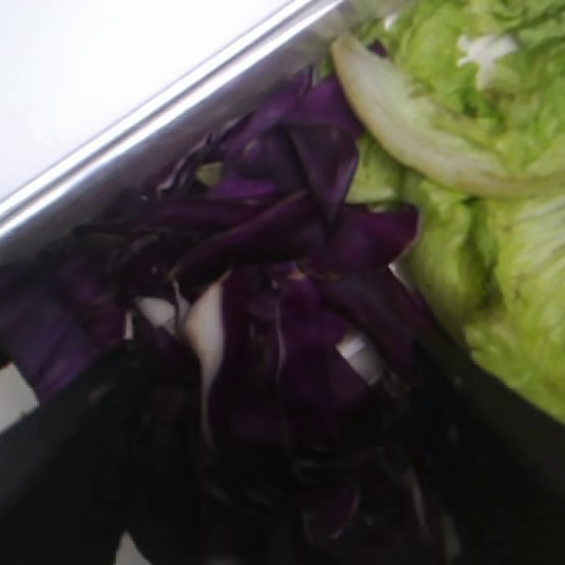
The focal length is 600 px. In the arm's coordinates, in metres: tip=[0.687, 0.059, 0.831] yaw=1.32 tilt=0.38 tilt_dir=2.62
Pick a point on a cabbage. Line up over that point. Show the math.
Cabbage: at (265, 308)
Where the gripper would land: (275, 367)
Gap right in the image ~ -0.002 m
Gap up in the image ~ 0.013 m
Image right, in the arm's axes = (cos(yaw), sin(yaw)) = (cos(1.32), sin(1.32)) = (0.248, 0.969)
Image up, in the arm's axes = (-sin(yaw), cos(yaw)) = (-0.969, 0.248)
Move = gap right * image right + gap up * image up = -0.002 * (0.248, 0.969) + 0.013 * (-0.969, 0.248) = (-0.013, 0.001) m
Goal = tip + move = (0.687, 0.059) + (-0.013, 0.001) = (0.674, 0.060) m
Distance to move = sqrt((-0.013)**2 + 0.001**2) = 0.013 m
Lined up before moving (within 0.02 m)? 0.013 < 0.02, so yes
